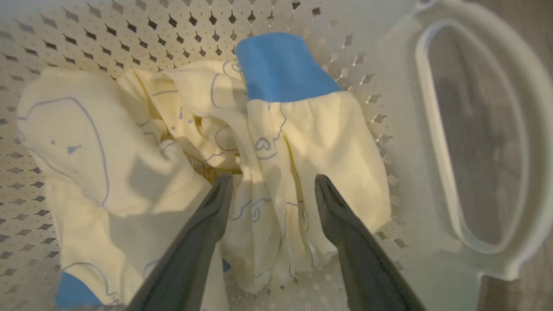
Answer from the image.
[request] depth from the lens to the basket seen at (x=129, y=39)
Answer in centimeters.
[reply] around 14.6 centimeters
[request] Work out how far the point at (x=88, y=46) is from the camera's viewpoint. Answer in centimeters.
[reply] around 14.1 centimeters
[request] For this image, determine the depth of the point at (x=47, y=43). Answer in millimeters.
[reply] around 128 millimeters
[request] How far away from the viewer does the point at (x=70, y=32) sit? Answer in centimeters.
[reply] around 12.7 centimeters
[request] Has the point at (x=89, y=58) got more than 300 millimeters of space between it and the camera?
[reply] no
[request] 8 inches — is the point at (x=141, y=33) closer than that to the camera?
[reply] yes
